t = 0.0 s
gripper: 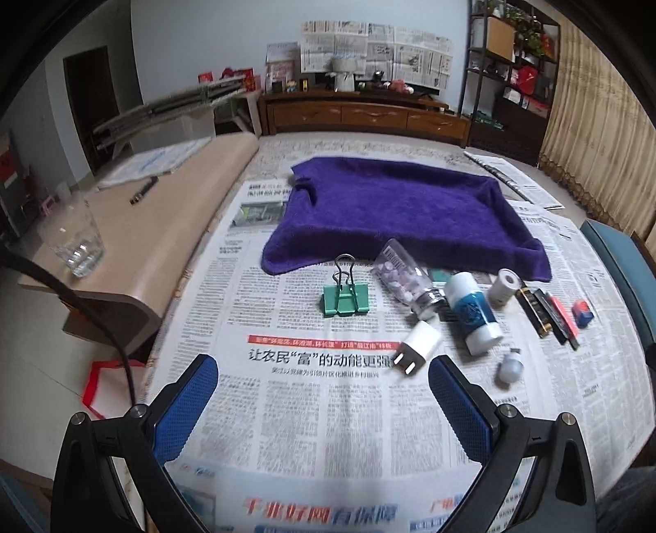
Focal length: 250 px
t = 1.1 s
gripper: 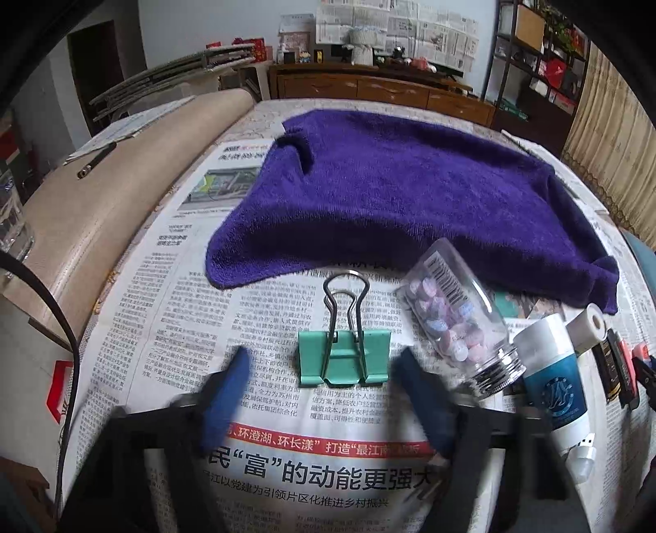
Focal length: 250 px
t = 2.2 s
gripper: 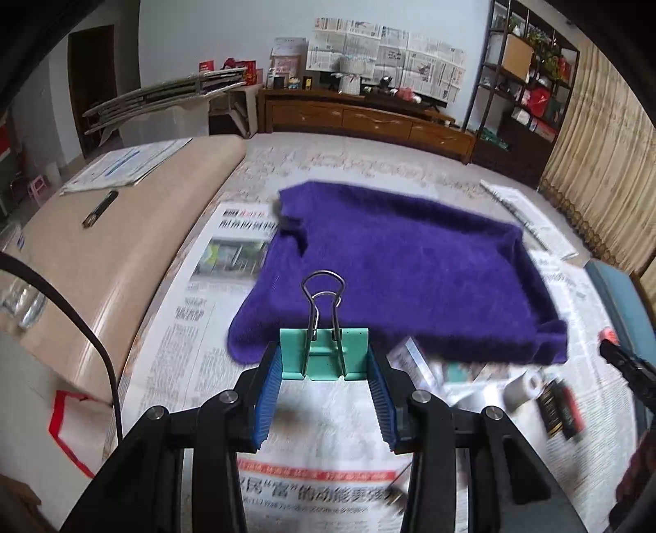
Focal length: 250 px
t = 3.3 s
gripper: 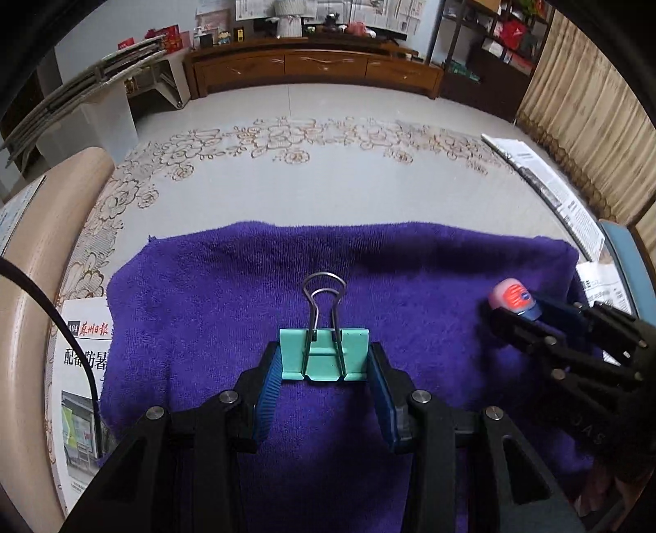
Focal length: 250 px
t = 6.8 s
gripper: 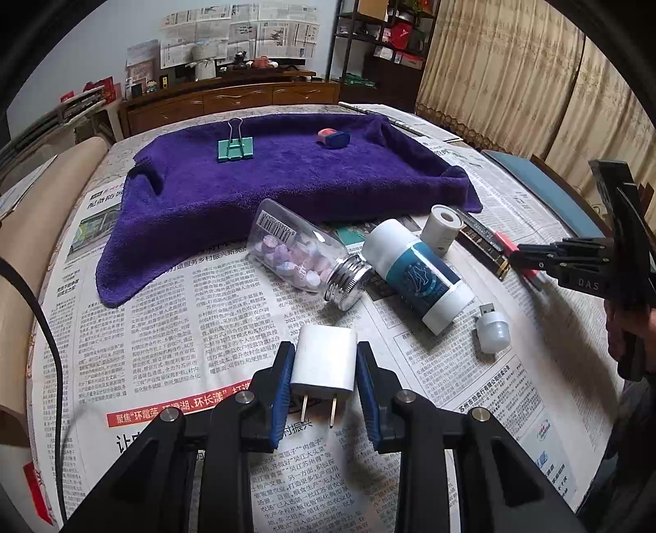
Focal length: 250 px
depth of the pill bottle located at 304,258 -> Around 14.0 centimetres.
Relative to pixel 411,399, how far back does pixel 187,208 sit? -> Just about 6.8 centimetres.
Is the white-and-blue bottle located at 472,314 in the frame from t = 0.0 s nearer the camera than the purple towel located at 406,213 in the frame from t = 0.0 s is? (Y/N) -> Y
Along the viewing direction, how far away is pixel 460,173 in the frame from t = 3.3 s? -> The depth is 23.3 centimetres.
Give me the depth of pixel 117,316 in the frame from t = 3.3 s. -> I'd estimate 10.0 centimetres.
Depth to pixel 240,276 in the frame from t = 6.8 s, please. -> It's about 15.8 centimetres away.
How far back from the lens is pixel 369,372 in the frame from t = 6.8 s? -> About 9.1 centimetres from the camera.
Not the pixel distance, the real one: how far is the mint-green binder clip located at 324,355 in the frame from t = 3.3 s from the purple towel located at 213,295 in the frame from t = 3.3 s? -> About 6.8 centimetres apart.
